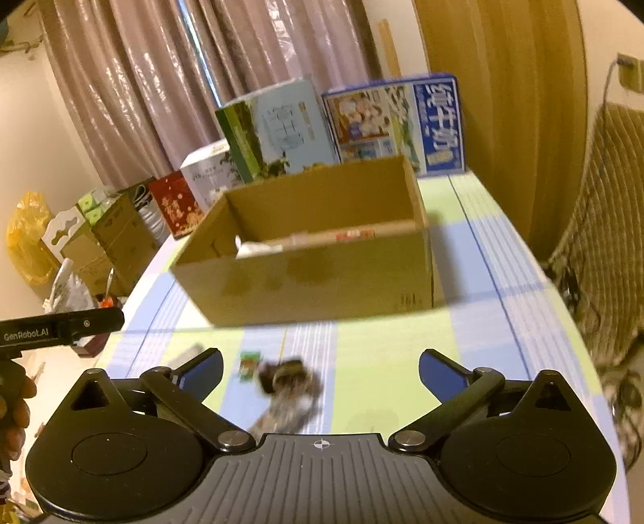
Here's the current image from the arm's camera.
The distance between the lens and pixel (492,389) is 7.3 centimetres.
Measured from the camera, pixel (391,149) is 59.9 centimetres away.
As far as I can tell, pixel (243,126) is 54.0 centimetres from the camera.
The scene depth at pixel (549,250) is 85.1 centimetres.
Pixel (364,129) is at a depth of 57.7 centimetres.
From the lens, pixel (345,302) is about 37.8 centimetres away.
A string stretched from pixel (345,302) to pixel (364,129) would measure 40.2 centimetres.
The range from the camera to pixel (290,90) is 49.1 centimetres.
